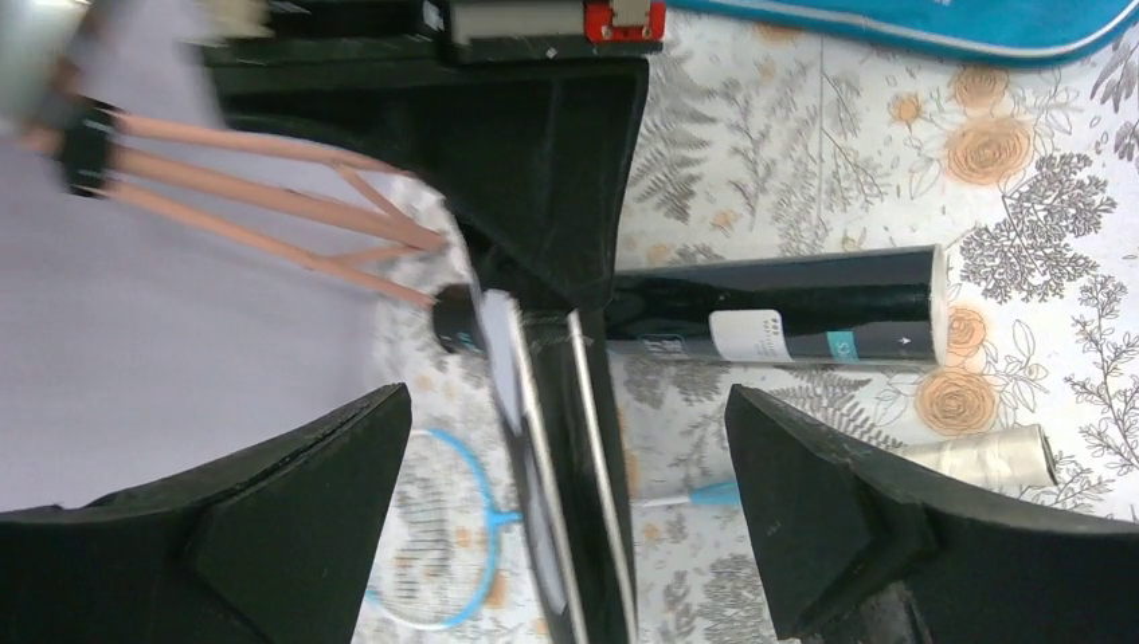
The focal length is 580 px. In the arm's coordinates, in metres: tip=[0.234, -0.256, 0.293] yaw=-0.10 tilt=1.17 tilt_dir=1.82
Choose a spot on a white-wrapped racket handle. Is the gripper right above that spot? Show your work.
White-wrapped racket handle: pixel (1002, 459)
Going straight down, the gripper lands at: (840, 417)
Gap right in the image ~ 0.083 m
Gap up in the image ~ -0.022 m
Image right, in the arm's axes = (cos(yaw), sin(yaw)) = (cos(-0.10), sin(-0.10)) = (0.995, -0.100)
Image up, in the arm's axes = (-sin(yaw), cos(yaw)) = (0.100, 0.995)
Move = gap right * image right + gap up * image up = 0.083 * (0.995, -0.100) + (-0.022) * (0.100, 0.995) = (0.080, -0.030) m
Target = tip + move = (0.234, -0.256) + (0.080, -0.030) = (0.314, -0.286) m
Length of the move = sqrt(0.080**2 + (-0.030)**2) = 0.085 m
Lined up (within 0.02 m)? 0.085 >= 0.02, so no
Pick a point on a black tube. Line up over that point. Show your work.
Black tube: pixel (848, 307)
Going straight down, the gripper lands at: (840, 417)
Gap right in the image ~ 0.022 m
Gap up in the image ~ 0.058 m
Image right, in the arm's axes = (cos(yaw), sin(yaw)) = (cos(-0.10), sin(-0.10)) = (0.995, -0.100)
Image up, in the arm's axes = (-sin(yaw), cos(yaw)) = (0.100, 0.995)
Move = gap right * image right + gap up * image up = 0.022 * (0.995, -0.100) + 0.058 * (0.100, 0.995) = (0.028, 0.056) m
Target = tip + move = (0.234, -0.256) + (0.028, 0.056) = (0.262, -0.200) m
Length of the move = sqrt(0.028**2 + 0.056**2) = 0.063 m
Already lined up (within 0.02 m)? 0.063 >= 0.02, so no
